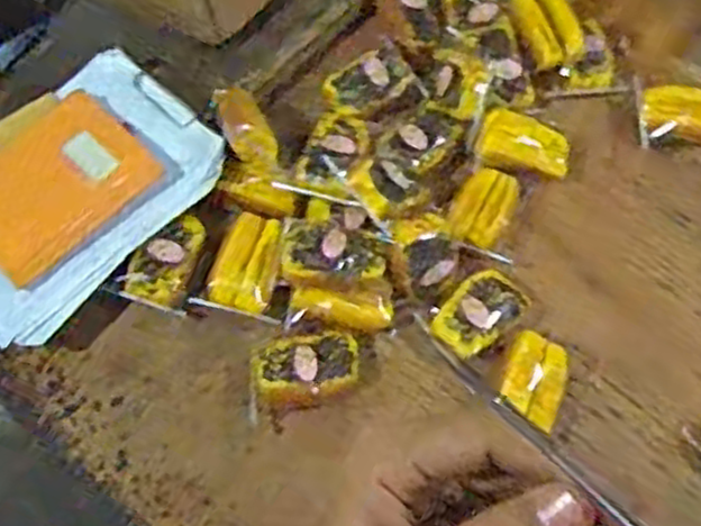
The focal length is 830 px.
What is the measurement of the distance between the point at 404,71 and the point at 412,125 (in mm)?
78

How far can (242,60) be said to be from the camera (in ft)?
3.45

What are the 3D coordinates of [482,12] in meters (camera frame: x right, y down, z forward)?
(0.173, -0.327, 1.090)

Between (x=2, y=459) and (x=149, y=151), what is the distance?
0.37 m

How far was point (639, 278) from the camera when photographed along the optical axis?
1074 millimetres

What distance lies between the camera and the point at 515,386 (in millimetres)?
901

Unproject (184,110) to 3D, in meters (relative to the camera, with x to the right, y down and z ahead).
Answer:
(-0.200, -0.184, 0.994)

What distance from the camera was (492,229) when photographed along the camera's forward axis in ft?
3.29

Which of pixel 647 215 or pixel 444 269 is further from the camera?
pixel 647 215

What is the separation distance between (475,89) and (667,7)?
0.36 metres

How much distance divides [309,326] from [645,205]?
0.48 m

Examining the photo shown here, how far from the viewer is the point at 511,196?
3.310 ft

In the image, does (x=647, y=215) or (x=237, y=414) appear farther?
(x=647, y=215)

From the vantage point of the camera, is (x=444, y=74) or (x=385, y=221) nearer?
(x=385, y=221)

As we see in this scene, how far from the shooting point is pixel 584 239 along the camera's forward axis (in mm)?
1072

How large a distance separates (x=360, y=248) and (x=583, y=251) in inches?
13.10

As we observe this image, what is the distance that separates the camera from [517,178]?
1024 mm

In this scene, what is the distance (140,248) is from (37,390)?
0.19 metres

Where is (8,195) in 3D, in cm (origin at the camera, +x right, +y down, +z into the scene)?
(-38.1, -7.6, 91.2)

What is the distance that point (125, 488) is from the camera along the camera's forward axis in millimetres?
891

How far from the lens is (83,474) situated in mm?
889
